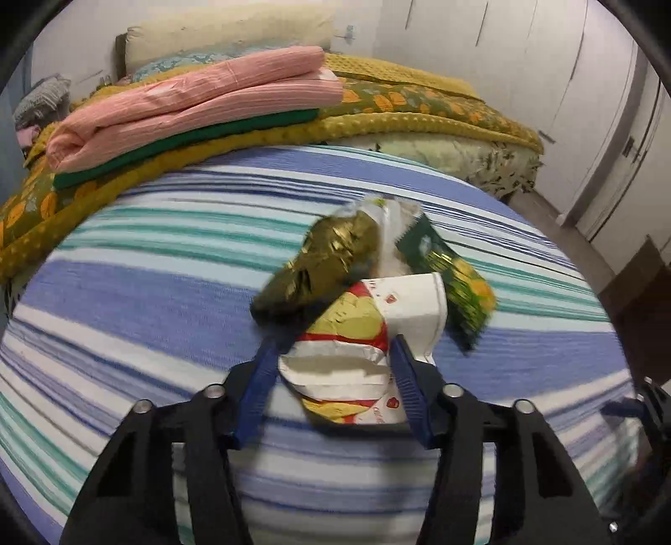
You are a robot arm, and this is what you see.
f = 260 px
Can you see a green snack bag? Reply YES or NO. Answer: YES
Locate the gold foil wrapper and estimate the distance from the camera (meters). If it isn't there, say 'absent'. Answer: x=327, y=264, 0.123 m
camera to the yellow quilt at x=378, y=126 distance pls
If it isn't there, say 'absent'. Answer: 0.343 m
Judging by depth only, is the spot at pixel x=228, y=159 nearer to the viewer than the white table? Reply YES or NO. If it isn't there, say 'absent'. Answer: absent
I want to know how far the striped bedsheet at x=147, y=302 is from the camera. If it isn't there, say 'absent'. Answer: 0.126 m
